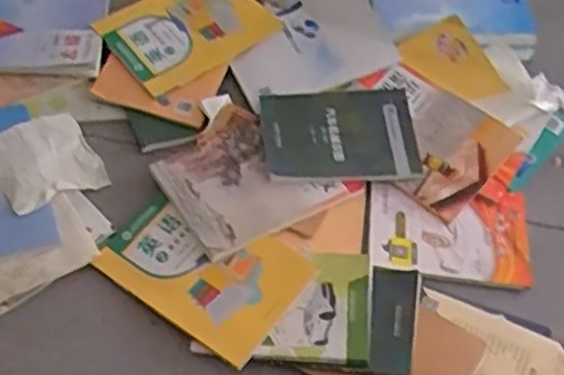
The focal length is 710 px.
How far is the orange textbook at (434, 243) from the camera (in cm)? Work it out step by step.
Edge pixels: (368, 231), (529, 242)
Physical size ≈ 25.3 cm
Apparent size = sqrt((529 - 368)^2 + (242 - 231)^2) = 161 px
Distance from the camera = focal length * physical size / apparent size = 710 * 25.3 / 161 = 111.6 cm
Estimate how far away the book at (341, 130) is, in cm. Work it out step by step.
Edge pixels: (260, 135), (415, 135)
Physical size ≈ 25.9 cm
Apparent size = 415 - 260 = 155 px
Distance from the camera = focal length * physical size / apparent size = 710 * 25.9 / 155 = 118.6 cm
